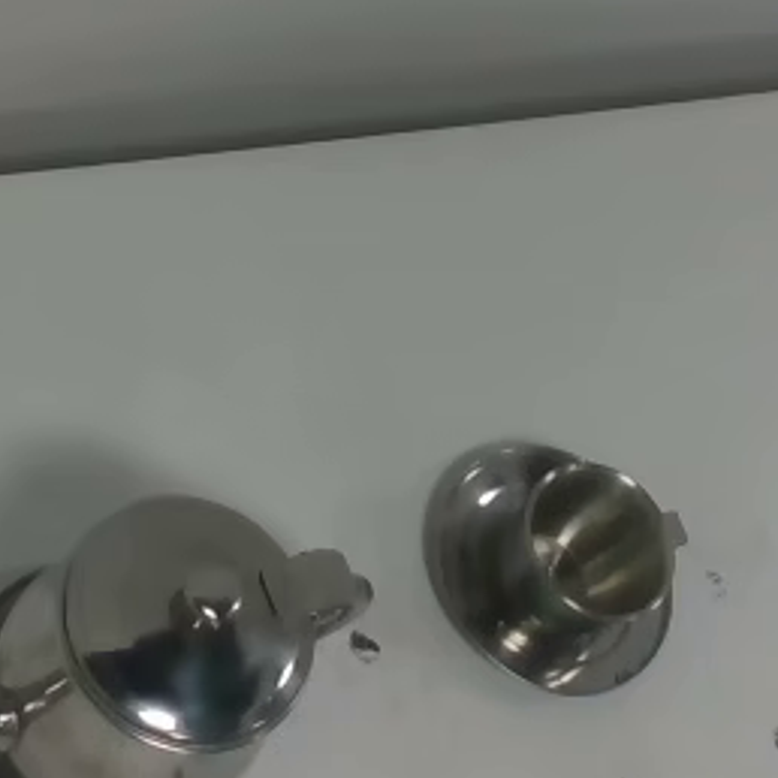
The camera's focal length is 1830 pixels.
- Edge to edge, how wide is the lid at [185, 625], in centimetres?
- 6.6 centimetres.
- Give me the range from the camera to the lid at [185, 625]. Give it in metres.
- 0.475 metres.
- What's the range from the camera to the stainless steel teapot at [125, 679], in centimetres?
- 46.9 centimetres.
